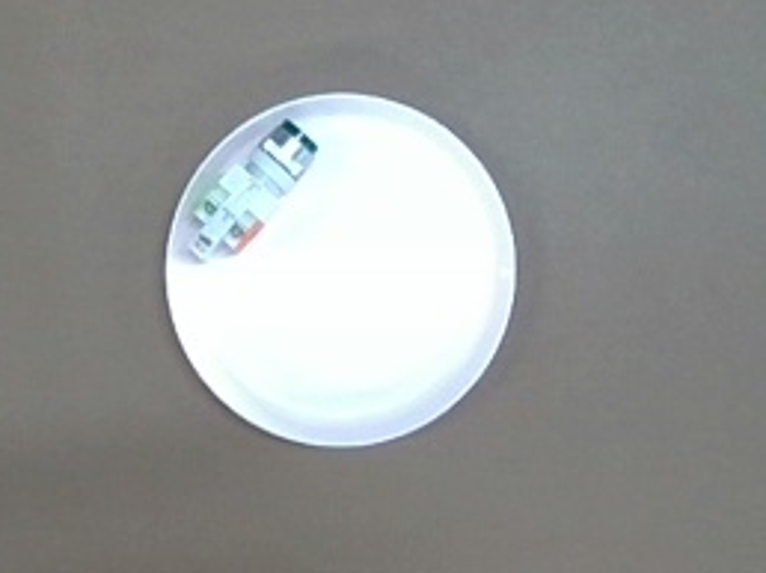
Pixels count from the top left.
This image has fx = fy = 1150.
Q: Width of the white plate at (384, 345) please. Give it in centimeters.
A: Roughly 18.6 cm.
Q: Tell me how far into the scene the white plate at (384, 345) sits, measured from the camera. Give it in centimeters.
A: Roughly 62.5 cm.
